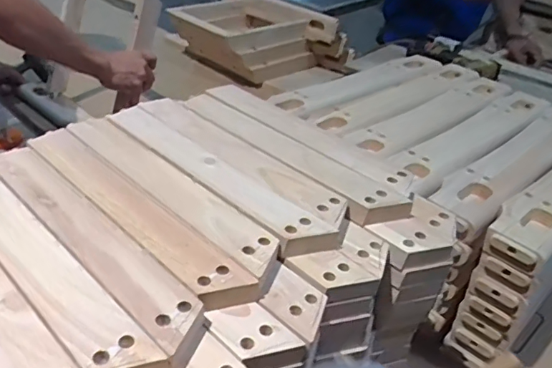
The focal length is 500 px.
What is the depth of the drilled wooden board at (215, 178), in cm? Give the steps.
Edges: (110, 115), (330, 249)
Physical size: about 25.5 cm
Apparent size = sqrt((330 - 110)^2 + (249 - 115)^2) = 258 px
Distance = focal length * physical size / apparent size = 500 * 25.5 / 258 = 49.4 cm
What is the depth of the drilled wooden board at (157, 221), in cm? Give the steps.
Edges: (34, 138), (244, 303)
Physical size: about 23.6 cm
Apparent size = sqrt((244 - 34)^2 + (303 - 138)^2) = 267 px
Distance = focal length * physical size / apparent size = 500 * 23.6 / 267 = 44.2 cm
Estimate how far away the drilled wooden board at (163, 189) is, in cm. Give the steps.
Edges: (90, 120), (273, 268)
Physical size: about 22.1 cm
Apparent size = sqrt((273 - 90)^2 + (268 - 120)^2) = 235 px
Distance = focal length * physical size / apparent size = 500 * 22.1 / 235 = 47.0 cm
